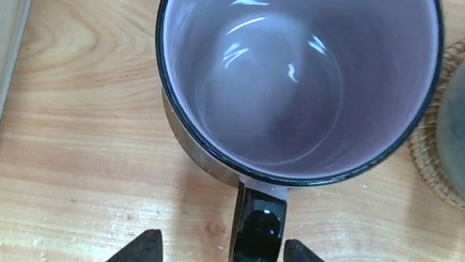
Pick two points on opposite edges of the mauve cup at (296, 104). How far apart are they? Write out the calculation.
Real size ≈ 8.1 cm
Edge pixels: (165, 104), (428, 104)
Size in the image = 428 - 165 = 263 px
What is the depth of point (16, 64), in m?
0.215
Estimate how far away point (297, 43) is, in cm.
20.2
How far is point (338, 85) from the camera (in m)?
0.197
